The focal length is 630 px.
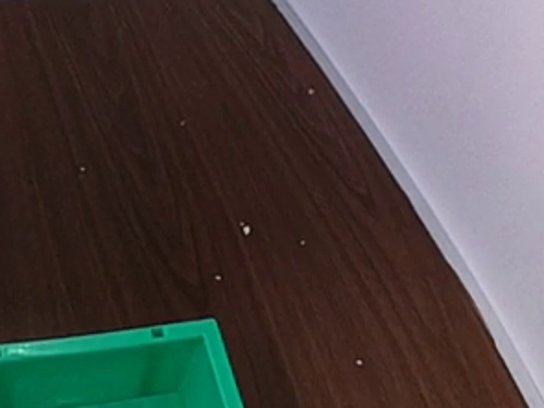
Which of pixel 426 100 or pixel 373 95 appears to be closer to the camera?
pixel 426 100

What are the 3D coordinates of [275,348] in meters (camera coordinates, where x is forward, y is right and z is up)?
(0.440, 0.003, -0.103)

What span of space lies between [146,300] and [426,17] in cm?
37.9

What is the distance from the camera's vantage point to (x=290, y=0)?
791 mm

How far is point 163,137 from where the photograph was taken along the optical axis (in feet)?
1.79

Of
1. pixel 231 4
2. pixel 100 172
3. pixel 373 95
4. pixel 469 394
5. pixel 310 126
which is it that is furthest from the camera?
pixel 231 4

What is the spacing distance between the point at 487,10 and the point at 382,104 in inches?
6.86

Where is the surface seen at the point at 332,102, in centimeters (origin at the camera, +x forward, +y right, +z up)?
(65.6, 6.5, 10.7)

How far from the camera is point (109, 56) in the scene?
601 mm

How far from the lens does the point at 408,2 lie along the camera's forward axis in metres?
0.60

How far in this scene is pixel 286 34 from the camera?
720 millimetres

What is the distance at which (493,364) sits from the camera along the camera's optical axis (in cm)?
49.1

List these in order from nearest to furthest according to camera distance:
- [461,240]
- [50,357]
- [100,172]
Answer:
[50,357] < [100,172] < [461,240]

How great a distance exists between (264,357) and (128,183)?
0.18 metres

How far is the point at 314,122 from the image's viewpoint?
62.4cm

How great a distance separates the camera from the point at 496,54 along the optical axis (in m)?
0.51

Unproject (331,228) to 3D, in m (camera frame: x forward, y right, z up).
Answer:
(0.536, 0.050, -0.020)

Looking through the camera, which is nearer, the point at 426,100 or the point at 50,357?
the point at 50,357

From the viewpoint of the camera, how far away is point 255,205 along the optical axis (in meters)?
0.53

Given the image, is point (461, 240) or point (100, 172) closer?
point (100, 172)

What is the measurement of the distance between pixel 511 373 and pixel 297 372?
0.649 feet

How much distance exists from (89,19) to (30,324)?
371 millimetres

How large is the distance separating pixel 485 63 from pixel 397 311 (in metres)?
0.23
